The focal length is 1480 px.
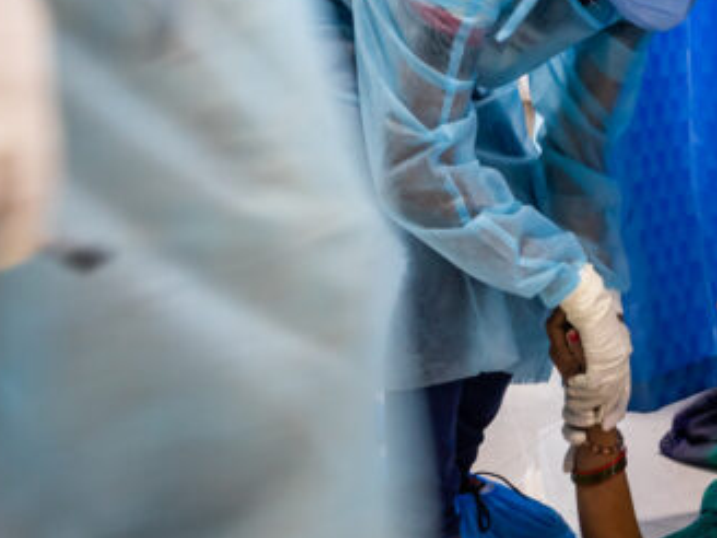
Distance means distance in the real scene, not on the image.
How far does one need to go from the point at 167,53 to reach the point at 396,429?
37cm

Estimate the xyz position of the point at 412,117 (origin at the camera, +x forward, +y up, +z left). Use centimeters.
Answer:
(160, 16, -6)

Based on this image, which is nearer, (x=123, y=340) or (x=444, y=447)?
(x=123, y=340)

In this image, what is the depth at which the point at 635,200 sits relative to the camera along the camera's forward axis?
6.80 feet

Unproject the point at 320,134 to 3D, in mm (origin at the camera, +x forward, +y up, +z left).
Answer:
(702, 63, 18)

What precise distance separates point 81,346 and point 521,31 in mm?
1128

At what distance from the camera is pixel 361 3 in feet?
5.50

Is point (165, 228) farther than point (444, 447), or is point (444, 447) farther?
point (444, 447)

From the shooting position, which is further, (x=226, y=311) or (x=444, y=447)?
(x=444, y=447)

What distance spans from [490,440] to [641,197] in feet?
1.73

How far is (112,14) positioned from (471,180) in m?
0.98

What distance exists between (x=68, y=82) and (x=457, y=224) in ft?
3.20

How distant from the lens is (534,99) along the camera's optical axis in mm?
2048

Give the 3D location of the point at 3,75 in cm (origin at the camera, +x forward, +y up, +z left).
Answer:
(61, 8, 14)

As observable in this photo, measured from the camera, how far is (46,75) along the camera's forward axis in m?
0.64

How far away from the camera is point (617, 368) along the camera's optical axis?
1.71 meters

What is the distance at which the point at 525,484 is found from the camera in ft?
7.25

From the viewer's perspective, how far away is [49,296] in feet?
2.13

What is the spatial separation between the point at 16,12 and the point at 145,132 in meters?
0.08

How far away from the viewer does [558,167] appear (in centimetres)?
193

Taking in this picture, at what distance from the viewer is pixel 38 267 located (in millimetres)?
647
